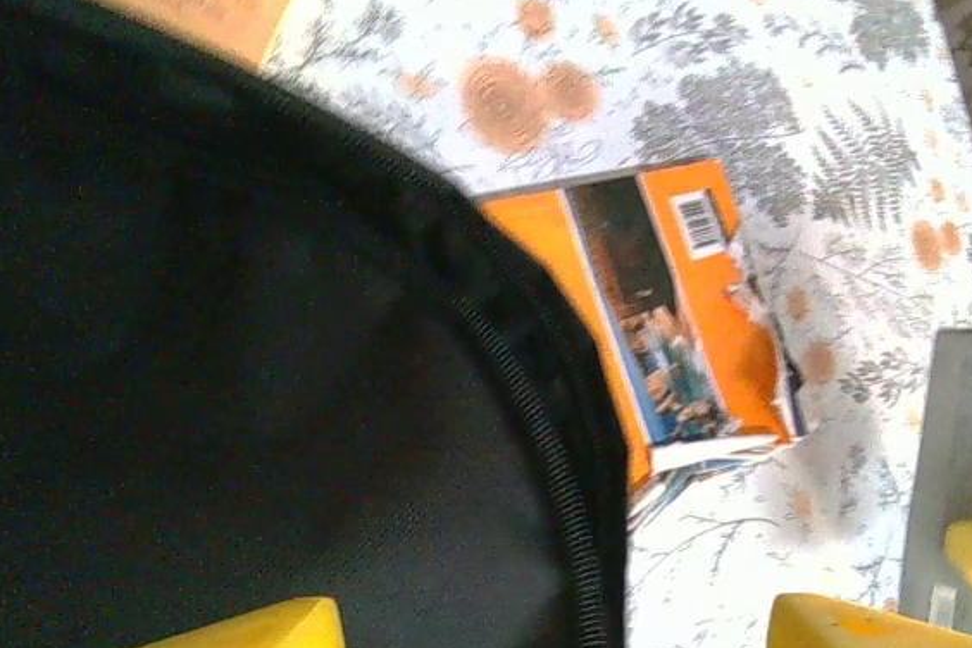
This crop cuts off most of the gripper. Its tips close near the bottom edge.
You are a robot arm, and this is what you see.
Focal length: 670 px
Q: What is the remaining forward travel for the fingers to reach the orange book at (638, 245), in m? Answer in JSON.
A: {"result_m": 0.256}
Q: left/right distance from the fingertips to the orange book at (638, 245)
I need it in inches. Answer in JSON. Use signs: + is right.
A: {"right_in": 1.7}
